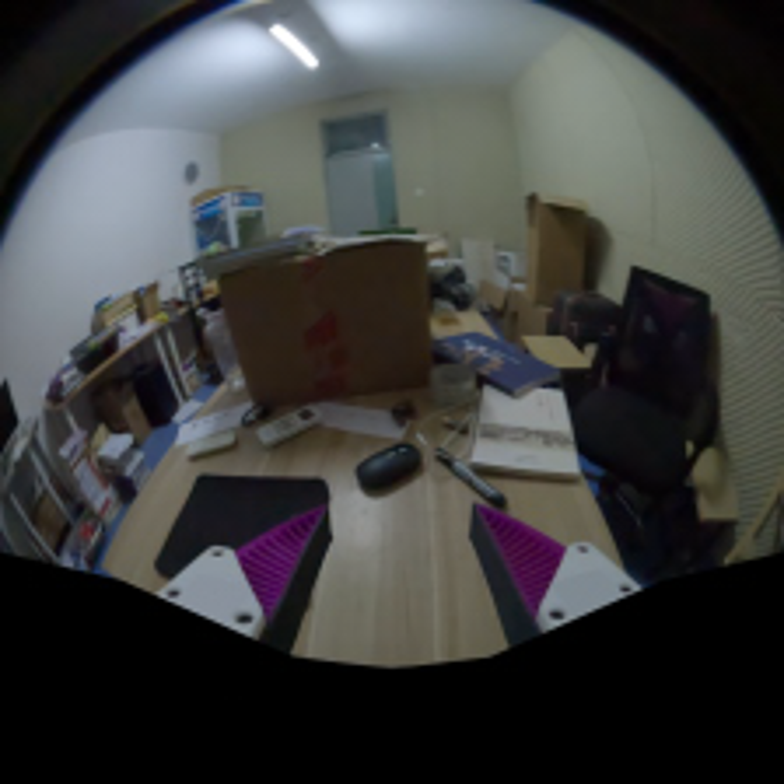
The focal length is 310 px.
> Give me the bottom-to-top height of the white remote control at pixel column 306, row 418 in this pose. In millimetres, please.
around 18 mm
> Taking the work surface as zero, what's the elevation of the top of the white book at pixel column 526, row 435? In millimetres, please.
around 20 mm
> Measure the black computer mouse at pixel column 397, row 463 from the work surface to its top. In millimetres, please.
around 32 mm
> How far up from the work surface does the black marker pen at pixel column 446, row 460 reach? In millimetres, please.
around 16 mm
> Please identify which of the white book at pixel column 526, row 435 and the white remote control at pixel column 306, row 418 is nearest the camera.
the white book
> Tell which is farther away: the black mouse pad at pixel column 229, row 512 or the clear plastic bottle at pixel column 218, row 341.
the clear plastic bottle
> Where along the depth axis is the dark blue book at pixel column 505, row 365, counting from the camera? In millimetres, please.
around 666 mm
